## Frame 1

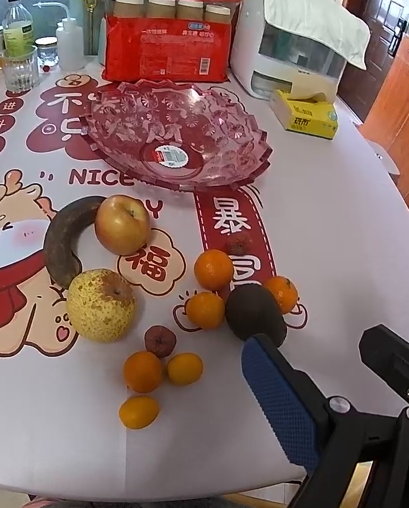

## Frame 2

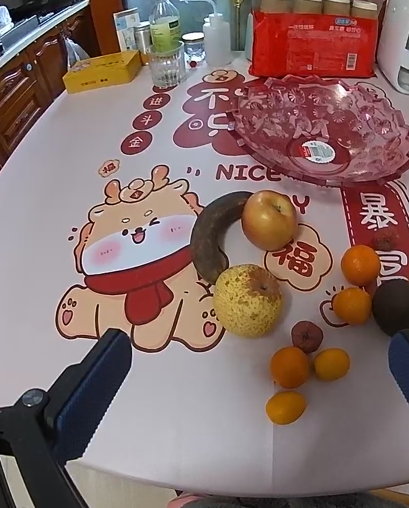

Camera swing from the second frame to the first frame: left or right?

Right

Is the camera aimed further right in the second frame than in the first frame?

No

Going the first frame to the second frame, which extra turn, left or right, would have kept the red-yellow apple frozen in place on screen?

Right

